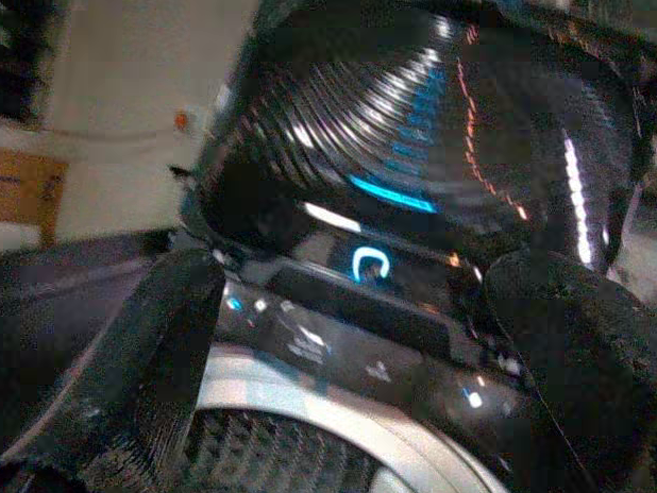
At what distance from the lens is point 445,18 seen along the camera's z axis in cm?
47.9

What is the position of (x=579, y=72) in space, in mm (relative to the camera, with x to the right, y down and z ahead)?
(247, -171, 423)

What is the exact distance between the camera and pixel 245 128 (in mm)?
504

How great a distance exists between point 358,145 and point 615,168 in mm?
262

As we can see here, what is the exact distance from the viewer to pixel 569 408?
7.4 cm

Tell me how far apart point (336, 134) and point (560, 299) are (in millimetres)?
440

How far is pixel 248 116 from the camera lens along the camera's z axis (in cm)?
50.9

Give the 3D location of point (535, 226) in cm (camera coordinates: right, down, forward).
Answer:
(21.3, -2.0, 44.4)

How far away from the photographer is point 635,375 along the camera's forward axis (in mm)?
61

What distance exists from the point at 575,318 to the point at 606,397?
0.01 meters

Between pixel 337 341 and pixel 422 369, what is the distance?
89mm

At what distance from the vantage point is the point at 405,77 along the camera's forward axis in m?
0.49

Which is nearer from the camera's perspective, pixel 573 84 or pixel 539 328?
pixel 539 328

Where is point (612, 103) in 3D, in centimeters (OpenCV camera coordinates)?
(27.9, -14.0, 42.2)

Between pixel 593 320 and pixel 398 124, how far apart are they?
450mm

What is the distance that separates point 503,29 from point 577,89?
3.89 inches

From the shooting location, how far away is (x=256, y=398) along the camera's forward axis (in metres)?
0.46

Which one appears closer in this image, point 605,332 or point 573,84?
point 605,332

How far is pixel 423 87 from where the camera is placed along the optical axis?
49.0 cm

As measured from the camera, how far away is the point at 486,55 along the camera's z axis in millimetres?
465
